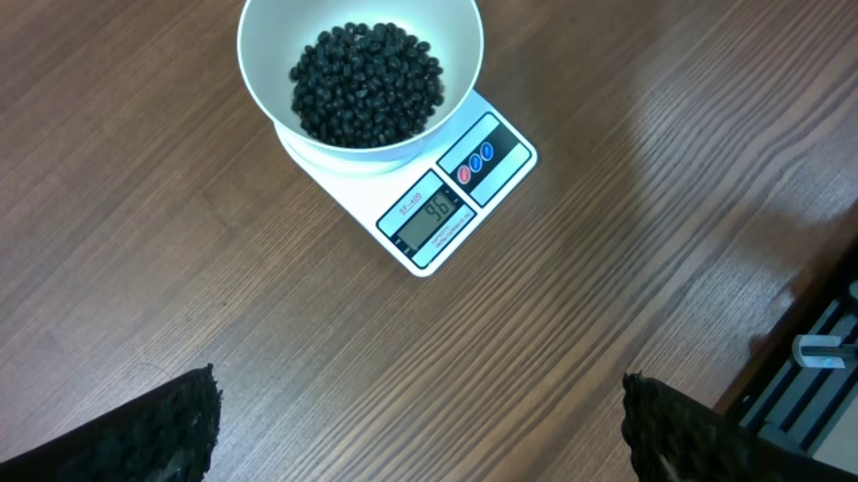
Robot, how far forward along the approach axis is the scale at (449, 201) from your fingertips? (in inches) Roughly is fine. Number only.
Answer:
11
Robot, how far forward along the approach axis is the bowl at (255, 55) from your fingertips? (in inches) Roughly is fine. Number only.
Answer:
10
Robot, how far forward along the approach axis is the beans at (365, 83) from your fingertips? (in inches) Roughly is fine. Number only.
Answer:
11
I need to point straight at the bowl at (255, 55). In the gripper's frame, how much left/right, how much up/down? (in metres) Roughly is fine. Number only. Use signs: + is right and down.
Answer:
[-0.12, -0.06]
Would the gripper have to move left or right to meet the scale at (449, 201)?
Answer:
right
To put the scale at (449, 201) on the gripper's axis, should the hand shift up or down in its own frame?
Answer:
down
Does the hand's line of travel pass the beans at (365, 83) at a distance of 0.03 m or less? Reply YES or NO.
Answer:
NO.
